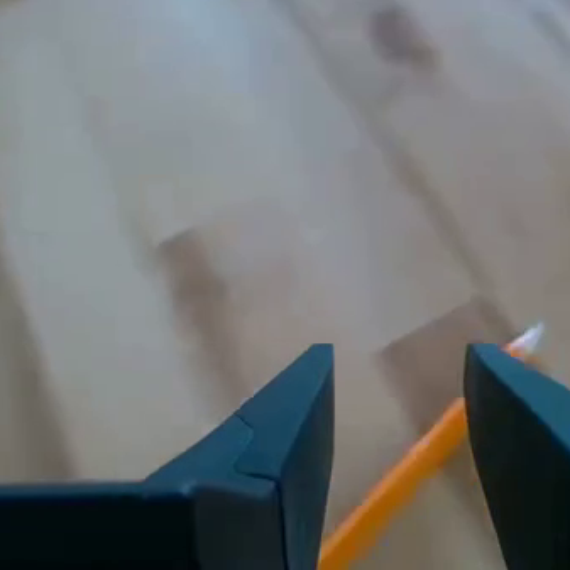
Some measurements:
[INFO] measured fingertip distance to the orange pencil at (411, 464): 5.2 centimeters
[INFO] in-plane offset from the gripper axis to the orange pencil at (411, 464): right: 0.7 centimeters and down: 4.5 centimeters
